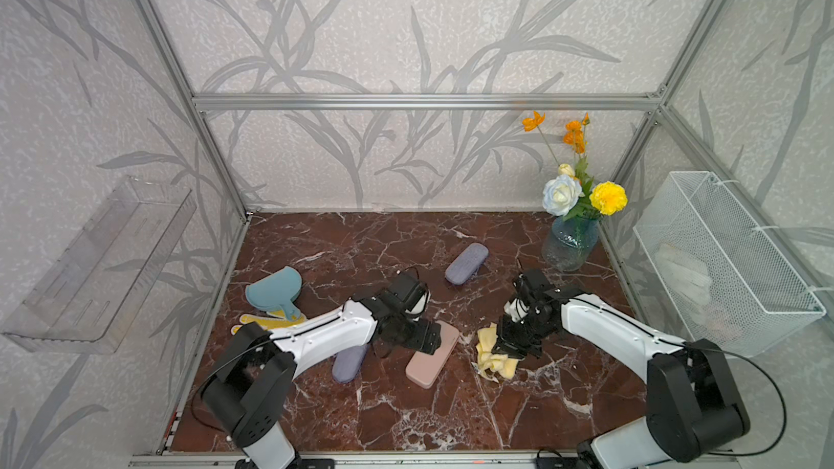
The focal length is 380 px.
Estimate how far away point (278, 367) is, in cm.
45.1
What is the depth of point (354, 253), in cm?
112.8
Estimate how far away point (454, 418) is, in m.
0.830
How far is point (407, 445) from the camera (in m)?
0.796
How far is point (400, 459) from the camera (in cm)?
78.1
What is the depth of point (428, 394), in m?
0.865
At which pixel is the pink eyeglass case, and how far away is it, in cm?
(424, 368), 87.8 cm
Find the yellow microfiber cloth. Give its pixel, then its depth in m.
(488, 362), 0.816 m
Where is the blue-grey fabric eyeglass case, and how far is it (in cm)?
(347, 362), 87.7 cm
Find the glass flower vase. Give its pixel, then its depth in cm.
(569, 241), 100.8 cm
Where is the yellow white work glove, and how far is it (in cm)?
(275, 318), 97.9 cm
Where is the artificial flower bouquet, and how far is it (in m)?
(589, 202), 0.861 m
